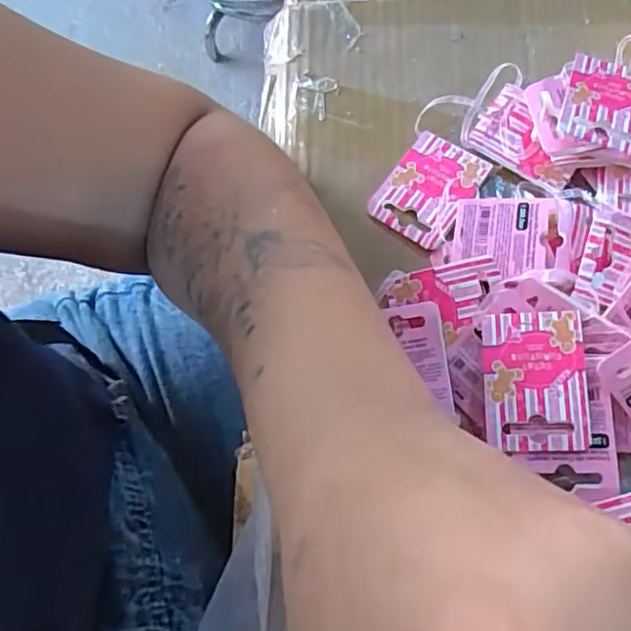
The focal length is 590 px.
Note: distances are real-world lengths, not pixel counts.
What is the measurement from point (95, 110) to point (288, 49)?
0.476 ft

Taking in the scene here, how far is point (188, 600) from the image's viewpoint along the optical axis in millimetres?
385

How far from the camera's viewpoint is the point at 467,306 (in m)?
0.278

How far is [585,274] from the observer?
0.856 ft

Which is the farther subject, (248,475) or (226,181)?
(248,475)

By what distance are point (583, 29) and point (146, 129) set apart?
0.257 metres

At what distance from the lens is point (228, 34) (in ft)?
4.090

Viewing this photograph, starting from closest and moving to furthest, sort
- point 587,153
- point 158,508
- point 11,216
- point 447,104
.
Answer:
point 11,216 → point 587,153 → point 447,104 → point 158,508

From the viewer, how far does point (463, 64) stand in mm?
327

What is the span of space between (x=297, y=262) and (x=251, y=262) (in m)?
0.017

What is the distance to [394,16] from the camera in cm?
34.1

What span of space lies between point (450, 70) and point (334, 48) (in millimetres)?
72

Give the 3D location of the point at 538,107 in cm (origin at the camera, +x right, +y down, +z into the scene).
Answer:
(12.1, -11.4, 29.0)

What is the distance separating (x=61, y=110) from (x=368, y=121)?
15.5 centimetres

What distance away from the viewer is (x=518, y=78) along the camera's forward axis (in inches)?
12.23

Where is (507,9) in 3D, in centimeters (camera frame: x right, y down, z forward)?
(12.0, -19.3, 33.0)

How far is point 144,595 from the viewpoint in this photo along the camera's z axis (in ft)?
1.202

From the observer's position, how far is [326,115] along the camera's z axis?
0.335 meters

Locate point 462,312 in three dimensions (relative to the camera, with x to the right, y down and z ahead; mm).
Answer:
(72, -2, 279)

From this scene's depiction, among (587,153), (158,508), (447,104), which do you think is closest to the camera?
(587,153)

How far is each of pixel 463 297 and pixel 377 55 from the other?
0.540ft

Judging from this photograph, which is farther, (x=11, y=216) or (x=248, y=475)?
(x=248, y=475)

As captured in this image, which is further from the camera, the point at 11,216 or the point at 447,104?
the point at 447,104
